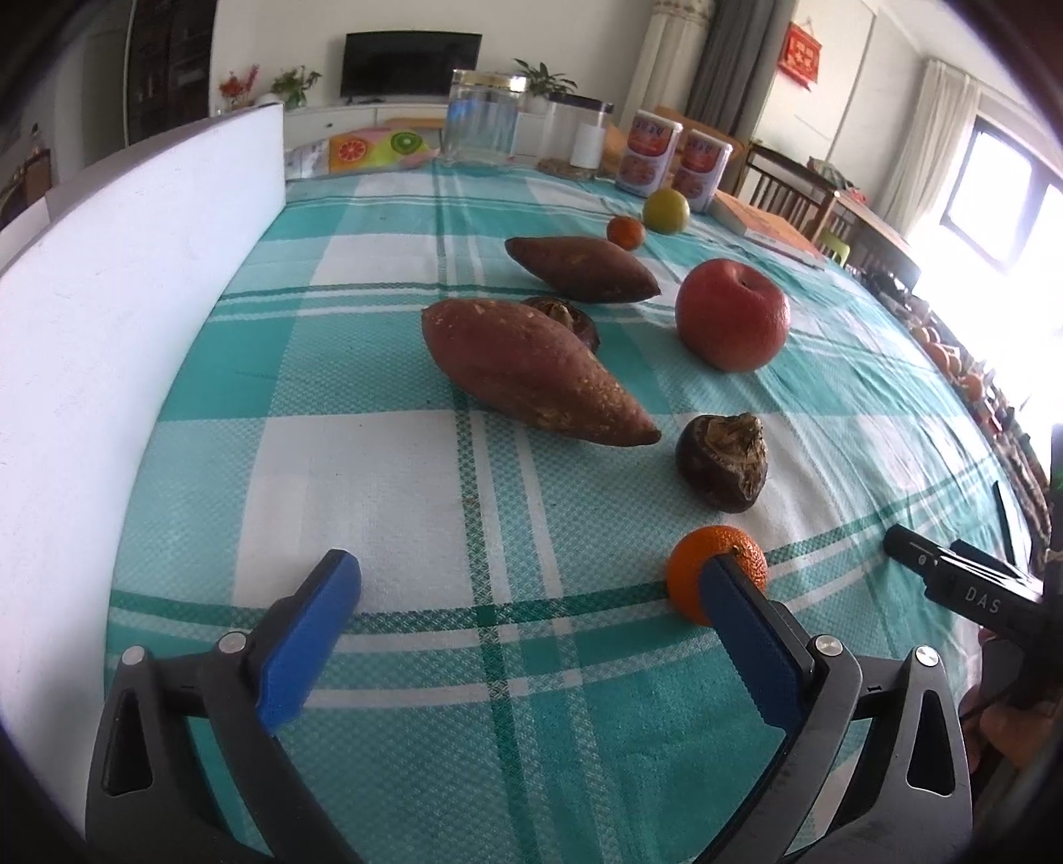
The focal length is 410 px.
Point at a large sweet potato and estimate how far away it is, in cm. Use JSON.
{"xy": [532, 369], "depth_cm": 13.7}
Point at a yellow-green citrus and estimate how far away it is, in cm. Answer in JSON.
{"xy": [666, 210], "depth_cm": 34.5}
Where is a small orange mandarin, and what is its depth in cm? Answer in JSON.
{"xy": [691, 572], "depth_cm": 11.6}
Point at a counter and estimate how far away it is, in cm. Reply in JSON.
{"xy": [399, 466], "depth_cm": 13.8}
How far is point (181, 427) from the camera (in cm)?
12.5
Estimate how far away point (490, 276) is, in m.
0.233
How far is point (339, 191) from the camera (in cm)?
30.6
